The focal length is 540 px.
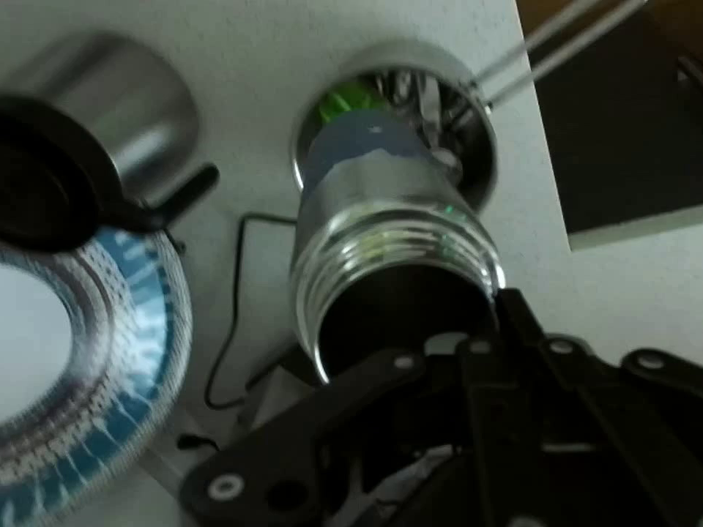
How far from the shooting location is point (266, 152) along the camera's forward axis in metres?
0.562

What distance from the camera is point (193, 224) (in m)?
0.632

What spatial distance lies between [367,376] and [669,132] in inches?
29.03

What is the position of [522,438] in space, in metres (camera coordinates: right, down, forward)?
(0.028, 0.029, 0.087)

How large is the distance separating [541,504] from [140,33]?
54.7cm

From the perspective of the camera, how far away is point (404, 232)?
0.158 metres

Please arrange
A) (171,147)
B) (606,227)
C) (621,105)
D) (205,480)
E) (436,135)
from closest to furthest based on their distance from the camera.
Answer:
(205,480) → (436,135) → (171,147) → (606,227) → (621,105)

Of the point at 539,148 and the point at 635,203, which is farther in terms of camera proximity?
the point at 635,203

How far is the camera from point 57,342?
58.1 centimetres

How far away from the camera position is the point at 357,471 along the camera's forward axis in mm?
109

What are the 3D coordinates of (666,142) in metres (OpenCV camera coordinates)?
(0.410, -0.158, 0.674)

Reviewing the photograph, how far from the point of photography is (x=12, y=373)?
574 millimetres

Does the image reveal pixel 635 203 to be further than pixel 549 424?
Yes

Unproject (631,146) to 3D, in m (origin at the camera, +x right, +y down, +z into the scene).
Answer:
(0.377, -0.158, 0.699)

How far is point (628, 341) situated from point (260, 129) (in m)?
0.500

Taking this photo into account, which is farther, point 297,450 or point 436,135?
point 436,135

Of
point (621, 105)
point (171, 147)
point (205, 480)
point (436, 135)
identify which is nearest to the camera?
point (205, 480)

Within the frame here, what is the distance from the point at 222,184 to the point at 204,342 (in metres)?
0.255

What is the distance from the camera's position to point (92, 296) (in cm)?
56.8

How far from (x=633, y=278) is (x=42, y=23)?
651 millimetres

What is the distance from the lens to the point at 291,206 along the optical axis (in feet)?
1.956

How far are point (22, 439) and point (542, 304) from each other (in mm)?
580

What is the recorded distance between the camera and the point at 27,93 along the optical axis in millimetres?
392
